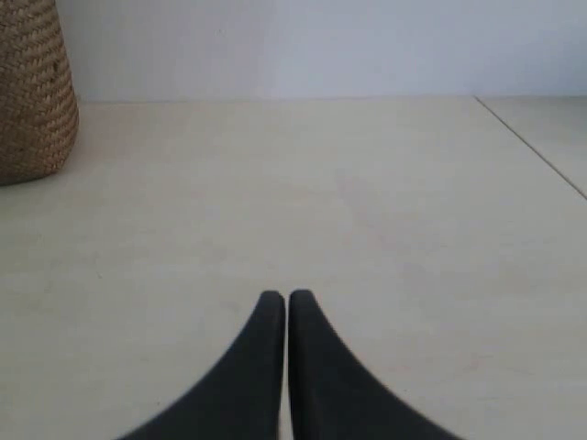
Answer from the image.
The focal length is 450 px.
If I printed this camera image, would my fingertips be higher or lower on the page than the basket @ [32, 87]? lower
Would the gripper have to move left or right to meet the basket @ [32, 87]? left
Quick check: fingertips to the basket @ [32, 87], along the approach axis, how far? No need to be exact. 338 mm
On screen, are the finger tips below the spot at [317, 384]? no
